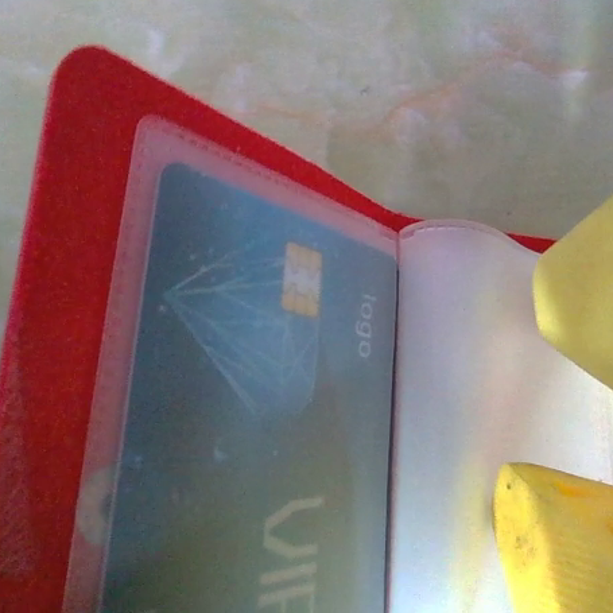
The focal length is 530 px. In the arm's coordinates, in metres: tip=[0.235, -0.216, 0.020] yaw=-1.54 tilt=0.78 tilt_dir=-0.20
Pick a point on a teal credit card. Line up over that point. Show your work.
Teal credit card: pixel (248, 415)
Spot straight below the gripper: (306, 457)
Error right in the image ≈ -0.013 m
Error up in the image ≈ 0.006 m
Image right, in the arm's axes = (cos(yaw), sin(yaw)) = (cos(-1.54), sin(-1.54)) = (0.031, -1.000)
Image up, in the arm's axes = (-sin(yaw), cos(yaw)) = (1.000, 0.031)
Move = error right * image right + error up * image up = -0.013 * (0.031, -1.000) + 0.006 * (1.000, 0.031) = (0.006, 0.013) m
Goal = tip + move = (0.235, -0.216) + (0.006, 0.013) = (0.241, -0.203) m
Distance to move = sqrt(0.006^2 + 0.013^2) = 0.014 m
Lined up already (within 0.02 m)? 0.014 < 0.02, so yes
